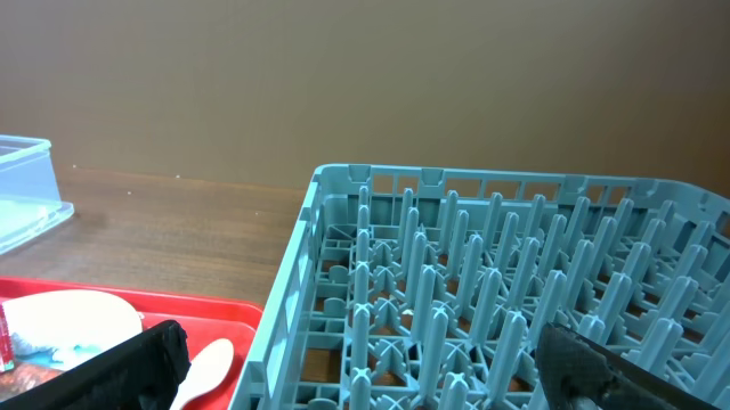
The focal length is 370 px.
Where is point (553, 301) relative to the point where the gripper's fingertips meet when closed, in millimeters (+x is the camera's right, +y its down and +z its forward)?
(160, 46, 211)

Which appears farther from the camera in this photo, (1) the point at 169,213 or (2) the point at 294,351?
(1) the point at 169,213

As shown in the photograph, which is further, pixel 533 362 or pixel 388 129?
pixel 388 129

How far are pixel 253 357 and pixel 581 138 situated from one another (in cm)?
56.5

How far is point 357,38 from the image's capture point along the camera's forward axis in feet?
1.787

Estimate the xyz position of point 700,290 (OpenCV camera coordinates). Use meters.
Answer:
(0.365, 0.094, 0.394)

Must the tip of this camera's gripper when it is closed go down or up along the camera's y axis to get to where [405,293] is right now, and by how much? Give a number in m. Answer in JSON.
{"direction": "down", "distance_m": 0.058}

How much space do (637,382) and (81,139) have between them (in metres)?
0.849

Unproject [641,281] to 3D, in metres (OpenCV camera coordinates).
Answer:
(0.321, 0.090, 0.420)

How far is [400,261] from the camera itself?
449 mm

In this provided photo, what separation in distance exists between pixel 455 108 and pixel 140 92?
525mm

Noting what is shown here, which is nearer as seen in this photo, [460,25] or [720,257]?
[720,257]

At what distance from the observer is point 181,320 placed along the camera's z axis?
0.350 metres

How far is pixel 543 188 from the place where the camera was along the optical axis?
515 millimetres

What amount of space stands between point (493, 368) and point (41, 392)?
11.15 inches

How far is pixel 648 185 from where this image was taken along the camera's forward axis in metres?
0.505

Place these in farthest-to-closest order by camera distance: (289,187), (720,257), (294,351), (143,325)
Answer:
1. (289,187)
2. (720,257)
3. (143,325)
4. (294,351)

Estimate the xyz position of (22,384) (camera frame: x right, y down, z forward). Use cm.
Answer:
(-23.7, 12.6, 25.7)

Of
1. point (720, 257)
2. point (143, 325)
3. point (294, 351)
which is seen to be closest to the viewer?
point (294, 351)

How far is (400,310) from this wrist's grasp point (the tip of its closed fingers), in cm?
28.4

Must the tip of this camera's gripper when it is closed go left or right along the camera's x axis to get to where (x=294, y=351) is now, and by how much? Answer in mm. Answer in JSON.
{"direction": "left", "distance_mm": 50}

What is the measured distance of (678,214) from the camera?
1.605 feet

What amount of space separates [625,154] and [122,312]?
685mm

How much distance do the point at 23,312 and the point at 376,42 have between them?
1.668ft

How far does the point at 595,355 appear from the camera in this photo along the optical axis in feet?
0.239

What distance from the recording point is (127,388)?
7.2cm

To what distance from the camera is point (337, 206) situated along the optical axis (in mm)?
492
